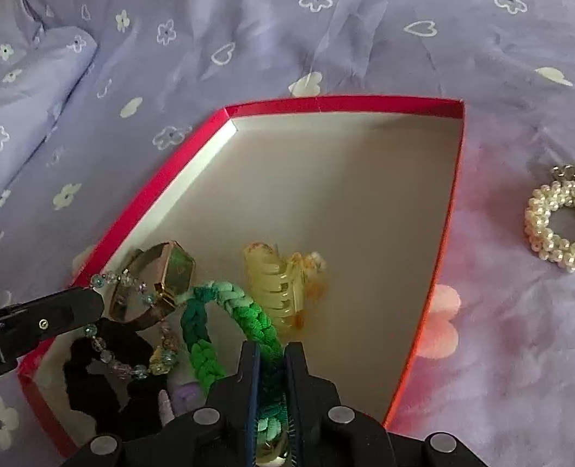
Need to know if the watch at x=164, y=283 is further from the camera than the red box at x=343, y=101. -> no
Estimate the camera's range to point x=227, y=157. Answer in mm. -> approx. 275 millimeters
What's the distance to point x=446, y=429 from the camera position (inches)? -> approx. 4.0 inches
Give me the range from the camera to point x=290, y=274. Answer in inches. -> approx. 5.6 inches
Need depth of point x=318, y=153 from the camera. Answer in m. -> approx. 0.236 meters
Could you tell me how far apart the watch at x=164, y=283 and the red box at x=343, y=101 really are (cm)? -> approx. 18.1 centimeters
